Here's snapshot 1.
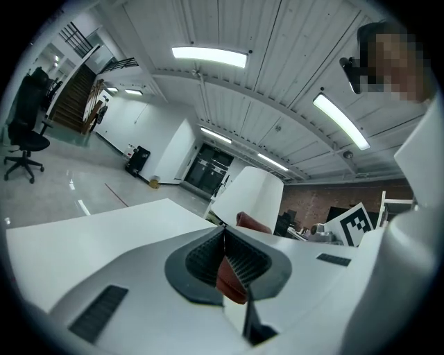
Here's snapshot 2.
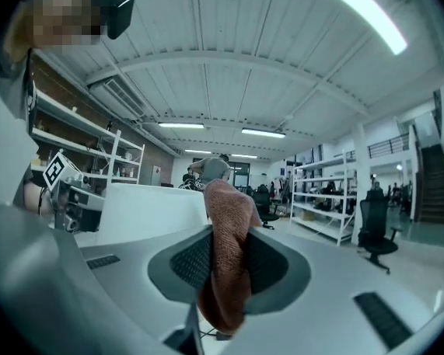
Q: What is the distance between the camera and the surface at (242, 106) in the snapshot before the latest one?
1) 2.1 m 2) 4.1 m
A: 1) 2.1 m
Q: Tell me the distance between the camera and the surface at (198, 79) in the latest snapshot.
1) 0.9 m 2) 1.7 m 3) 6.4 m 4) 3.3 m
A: 2) 1.7 m
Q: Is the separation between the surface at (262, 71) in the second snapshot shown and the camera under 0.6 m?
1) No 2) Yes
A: 1) No
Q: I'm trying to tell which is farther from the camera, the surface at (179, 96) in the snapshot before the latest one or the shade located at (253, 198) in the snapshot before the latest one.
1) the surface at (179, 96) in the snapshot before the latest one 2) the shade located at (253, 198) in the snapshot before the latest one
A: 1) the surface at (179, 96) in the snapshot before the latest one
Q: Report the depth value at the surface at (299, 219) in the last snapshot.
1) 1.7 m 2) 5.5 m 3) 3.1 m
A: 3) 3.1 m
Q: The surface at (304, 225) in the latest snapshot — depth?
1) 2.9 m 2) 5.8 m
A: 1) 2.9 m
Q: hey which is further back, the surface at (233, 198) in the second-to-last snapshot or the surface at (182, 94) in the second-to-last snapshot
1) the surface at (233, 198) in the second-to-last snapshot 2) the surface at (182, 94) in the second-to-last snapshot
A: 2) the surface at (182, 94) in the second-to-last snapshot
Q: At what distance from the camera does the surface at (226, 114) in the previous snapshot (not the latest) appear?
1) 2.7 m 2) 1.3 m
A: 1) 2.7 m
